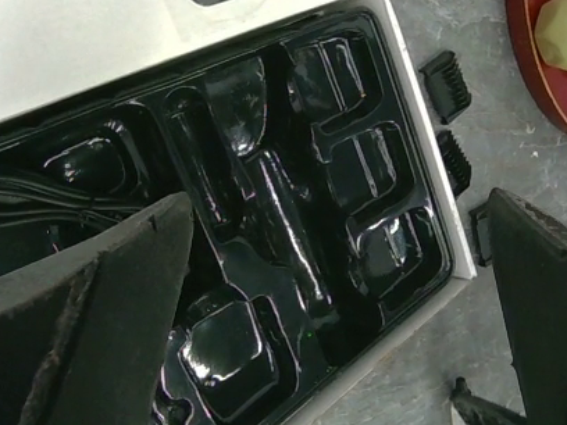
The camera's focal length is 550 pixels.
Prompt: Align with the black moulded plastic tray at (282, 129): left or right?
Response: Looks like left.

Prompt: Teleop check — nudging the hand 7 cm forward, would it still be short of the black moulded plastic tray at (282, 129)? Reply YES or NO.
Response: YES.

